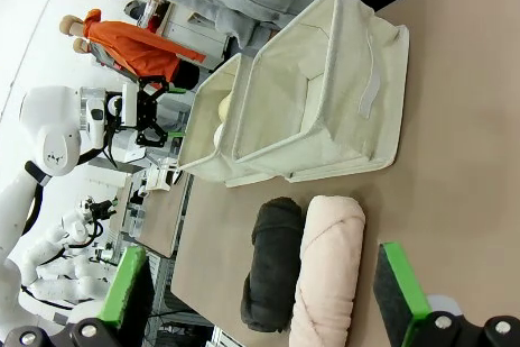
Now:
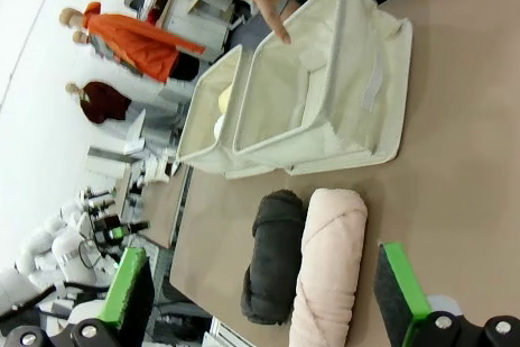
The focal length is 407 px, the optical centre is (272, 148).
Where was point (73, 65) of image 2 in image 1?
[73, 73]
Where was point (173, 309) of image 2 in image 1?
[175, 319]
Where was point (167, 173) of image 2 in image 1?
[168, 182]
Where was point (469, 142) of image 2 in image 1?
[466, 147]
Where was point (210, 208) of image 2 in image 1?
[210, 216]
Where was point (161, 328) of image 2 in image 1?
[163, 337]
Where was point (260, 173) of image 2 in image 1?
[259, 181]
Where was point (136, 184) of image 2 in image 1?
[137, 194]
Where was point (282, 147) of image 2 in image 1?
[281, 154]
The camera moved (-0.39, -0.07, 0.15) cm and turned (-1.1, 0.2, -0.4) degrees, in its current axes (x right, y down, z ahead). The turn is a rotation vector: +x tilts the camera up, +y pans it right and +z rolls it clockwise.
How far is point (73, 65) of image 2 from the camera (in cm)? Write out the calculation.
In image 1: (73, 73)
Lens distortion: too large to triangulate
Estimated depth ≈ 456.4 cm
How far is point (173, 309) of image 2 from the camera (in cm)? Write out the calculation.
In image 1: (175, 319)
Lens distortion: too large to triangulate
Estimated depth ≈ 203.9 cm
